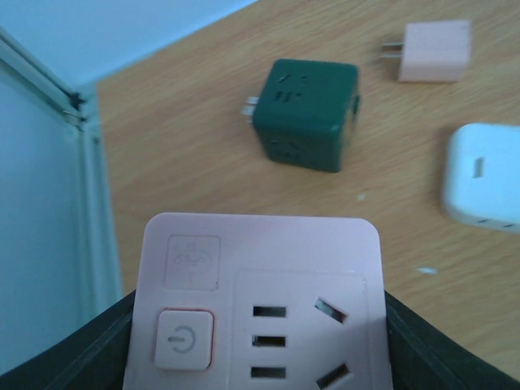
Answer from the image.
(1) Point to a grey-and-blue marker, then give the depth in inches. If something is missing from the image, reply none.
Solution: none
(2) Do you see a white cube anywhere?
Solution: yes
(3) Give the pixel coordinates of a pink power cube. If something is missing from the image, reply none.
Solution: (260, 301)
(4) What does the pink adapter at (435, 50) measure across (inches)? Use a full sentence. If something is missing from the image, reply none.
Solution: Width-wise, the pink adapter at (435, 50) comes in at 1.7 in.
